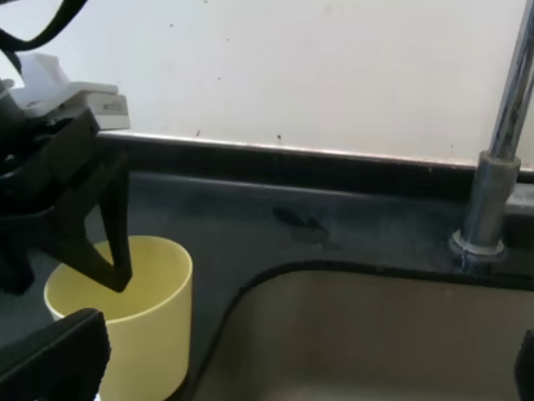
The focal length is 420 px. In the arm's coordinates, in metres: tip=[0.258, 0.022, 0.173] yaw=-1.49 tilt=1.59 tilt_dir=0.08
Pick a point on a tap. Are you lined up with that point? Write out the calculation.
Tap: at (521, 98)
Going straight down, the gripper lands: below the picture
Offset right in the picture: about 0.169 m
Offset up in the picture: about 0.283 m
Picture right, in the arm's axes = (cos(yaw), sin(yaw)) = (cos(-1.49), sin(-1.49)) = (0.081, -0.997)
Picture up, in the arm's axes = (-sin(yaw), cos(yaw)) = (0.997, 0.081)
Move = offset right * picture right + offset up * picture up = 0.169 * (0.081, -0.997) + 0.283 * (0.997, 0.081) = (0.296, -0.146) m
Target = tip + move = (0.258, 0.022) + (0.296, -0.146) = (0.554, -0.124) m
Distance to move = sqrt(0.296^2 + (-0.146)^2) = 0.330 m
Lined up (within 0.02 m)? 0.330 >= 0.02, so no
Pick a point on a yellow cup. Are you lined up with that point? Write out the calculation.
Yellow cup: at (153, 318)
Going straight down, the gripper lands: below the picture
Offset right in the picture: about -0.086 m
Offset up in the picture: about 0.096 m
Picture right, in the arm's axes = (cos(yaw), sin(yaw)) = (cos(-1.49), sin(-1.49)) = (0.081, -0.997)
Picture up, in the arm's axes = (-sin(yaw), cos(yaw)) = (0.997, 0.081)
Move = offset right * picture right + offset up * picture up = -0.086 * (0.081, -0.997) + 0.096 * (0.997, 0.081) = (0.089, 0.094) m
Target = tip + move = (0.258, 0.022) + (0.089, 0.094) = (0.347, 0.116) m
Distance to move = sqrt(0.089^2 + 0.094^2) = 0.129 m
Lined up (within 0.02 m)? 0.129 >= 0.02, so no
